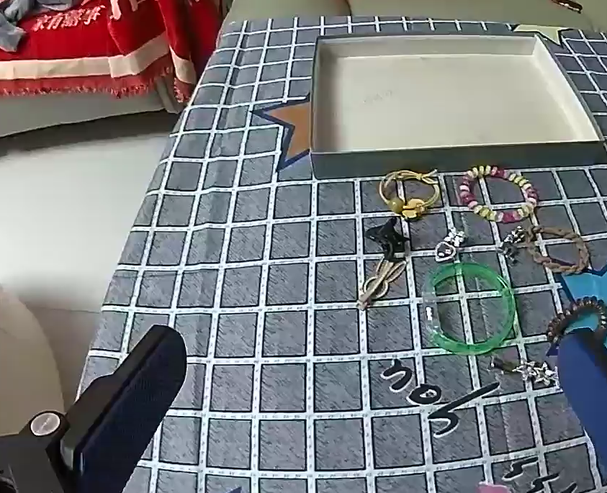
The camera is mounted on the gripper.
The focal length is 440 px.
Q: Between the bench at 293,430 and the black hair clip at 389,241, how far is it?
[A] 6.7 inches
[B] 12.3 inches
A: [A] 6.7 inches
Q: Between the gold charm at 410,193 and the small silver charm at 450,243, how far is it?
[A] 1.7 inches
[B] 2.6 inches
A: [B] 2.6 inches
Q: Between point 109,106 and the silver hair clip at 530,371, how far is it?
[A] 48.2 inches
[B] 104.6 inches
A: [A] 48.2 inches
